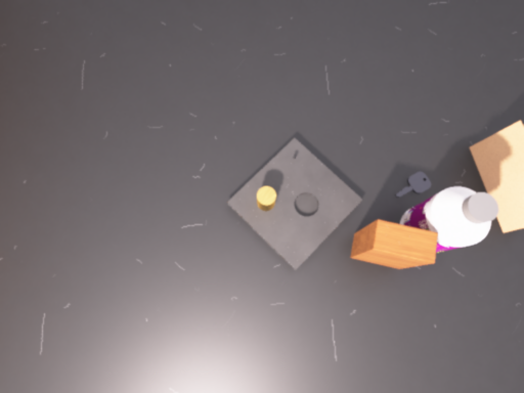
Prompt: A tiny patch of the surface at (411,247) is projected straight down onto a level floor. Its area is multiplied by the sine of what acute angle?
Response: 90°

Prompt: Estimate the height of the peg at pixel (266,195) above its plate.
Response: 4 cm

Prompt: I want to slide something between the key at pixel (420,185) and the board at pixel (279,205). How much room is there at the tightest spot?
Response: 5 cm

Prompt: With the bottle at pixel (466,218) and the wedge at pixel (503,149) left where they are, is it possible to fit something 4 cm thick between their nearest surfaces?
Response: Yes

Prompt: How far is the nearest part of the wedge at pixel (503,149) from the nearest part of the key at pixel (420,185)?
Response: 7 cm

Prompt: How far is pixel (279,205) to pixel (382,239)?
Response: 15 cm

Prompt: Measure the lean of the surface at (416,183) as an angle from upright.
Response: 89°

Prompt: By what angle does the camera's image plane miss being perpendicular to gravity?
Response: 14°

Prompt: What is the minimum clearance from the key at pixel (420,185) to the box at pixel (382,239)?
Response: 6 cm

